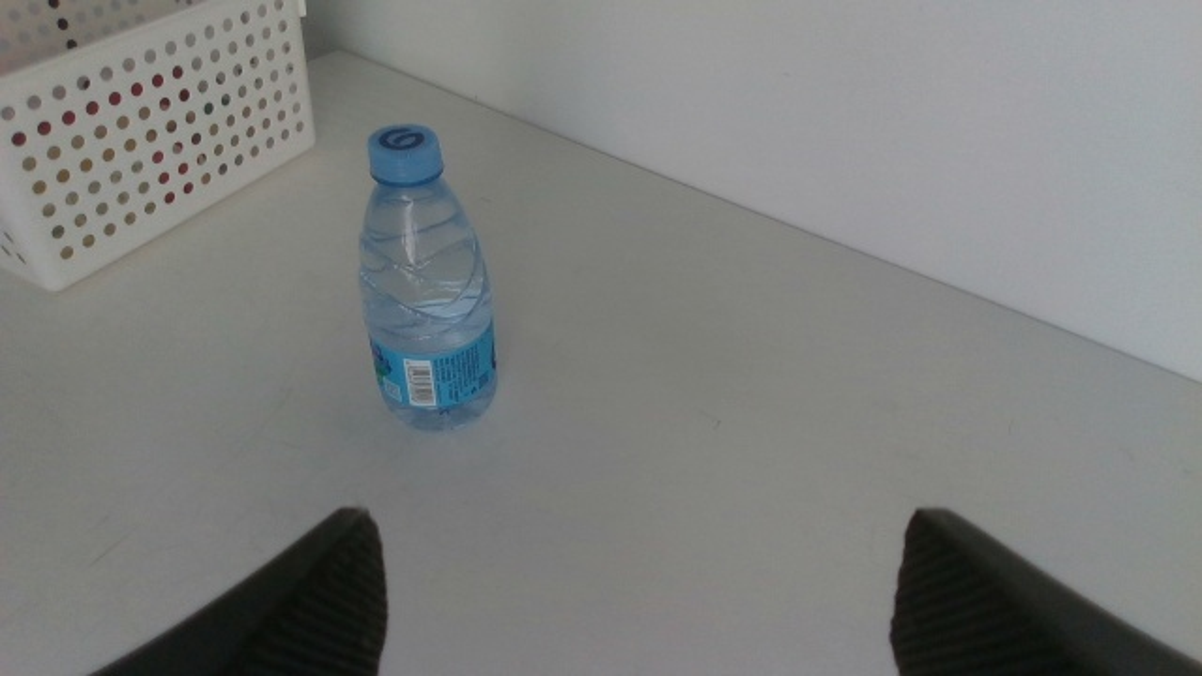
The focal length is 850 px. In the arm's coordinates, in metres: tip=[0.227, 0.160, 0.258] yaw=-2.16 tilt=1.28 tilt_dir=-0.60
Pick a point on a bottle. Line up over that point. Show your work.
Bottle: pixel (423, 273)
Spot straight below the gripper: below the picture
Error right in the picture ~ -0.088 m
Error up in the picture ~ 0.265 m
Picture right, in the arm's axes = (cos(yaw), sin(yaw)) = (cos(-2.16), sin(-2.16)) = (-0.556, -0.831)
Picture up, in the arm's axes = (-sin(yaw), cos(yaw)) = (0.831, -0.556)
Move = error right * picture right + error up * picture up = -0.088 * (-0.556, -0.831) + 0.265 * (0.831, -0.556) = (0.269, -0.074) m
Target = tip + move = (0.227, 0.160) + (0.269, -0.074) = (0.496, 0.086) m
Distance to move = sqrt(0.269**2 + (-0.074)**2) = 0.279 m
Already lined up (within 0.02 m)? 0.279 >= 0.02, so no
